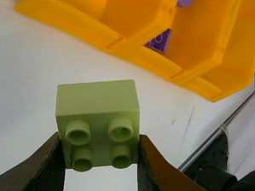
the pale yellow-green brick @ [98, 124] grasp width	1.2 inches
the pale yellow-green brick @ [98, 124] z distance from camera	4.9 inches
